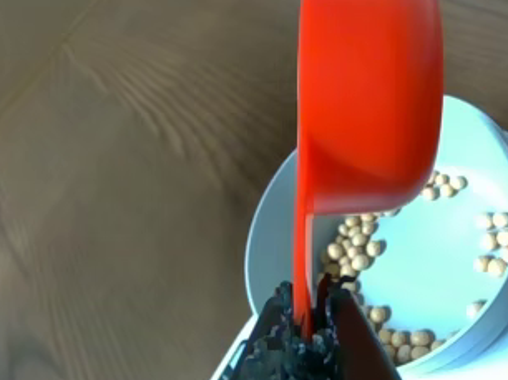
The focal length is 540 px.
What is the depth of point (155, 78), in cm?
59.1
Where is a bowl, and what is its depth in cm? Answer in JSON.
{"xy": [420, 279], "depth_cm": 23.0}
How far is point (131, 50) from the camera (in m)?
0.676
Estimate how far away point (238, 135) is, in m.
0.442
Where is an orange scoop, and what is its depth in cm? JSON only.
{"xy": [372, 47], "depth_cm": 9.2}
